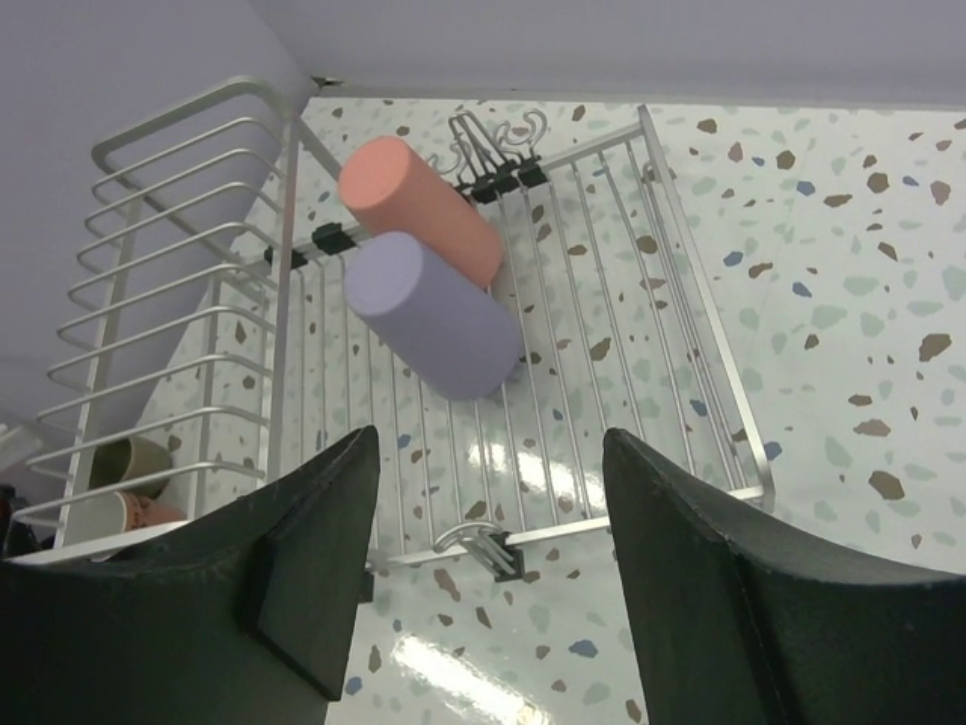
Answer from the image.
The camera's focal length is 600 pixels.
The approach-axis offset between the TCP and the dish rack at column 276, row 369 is 13.2 cm.
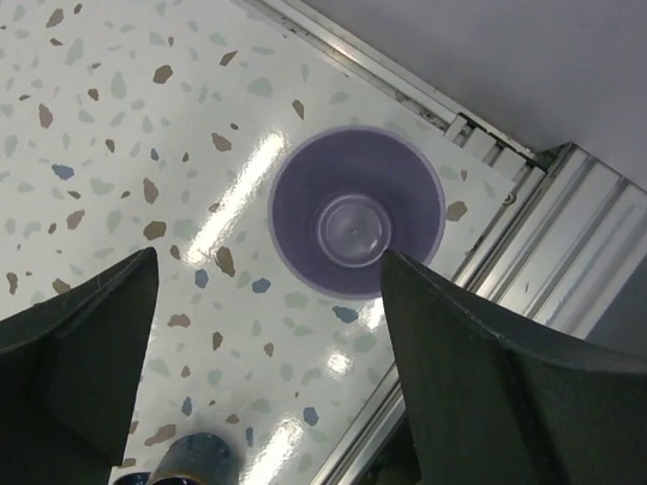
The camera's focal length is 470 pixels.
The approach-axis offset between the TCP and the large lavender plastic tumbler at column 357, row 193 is 16.1 cm.
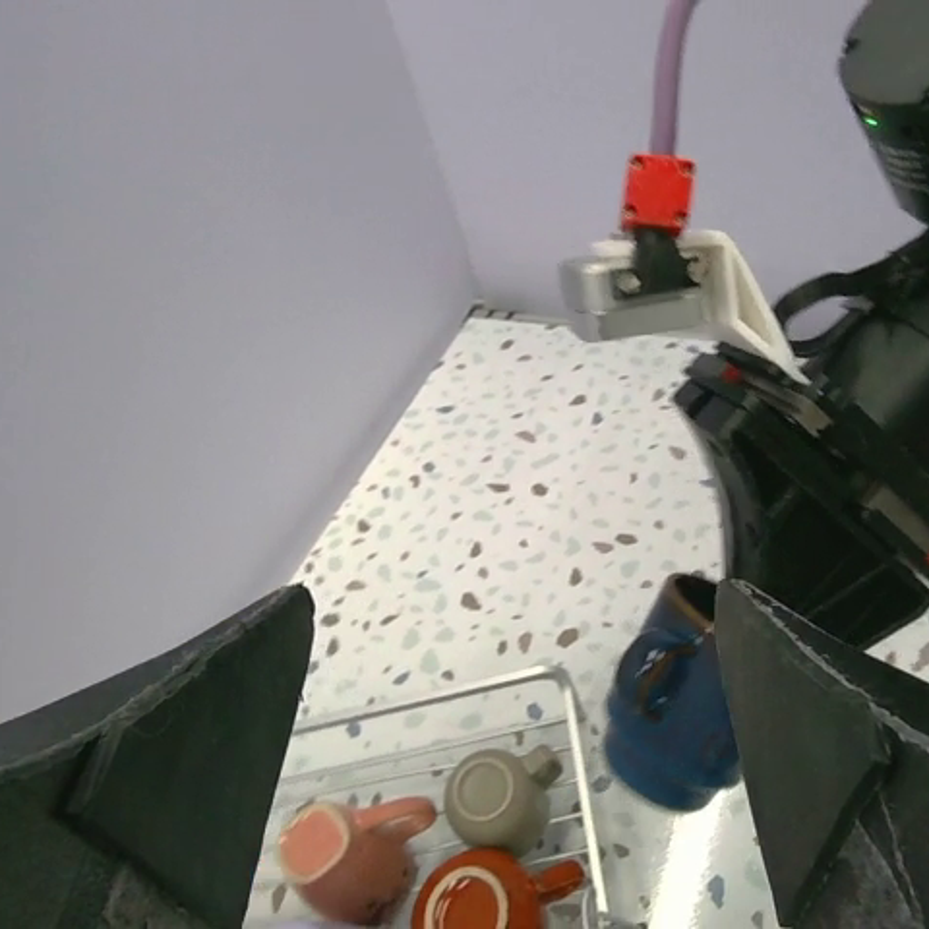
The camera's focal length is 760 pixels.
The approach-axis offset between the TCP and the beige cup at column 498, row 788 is 8.9 cm.
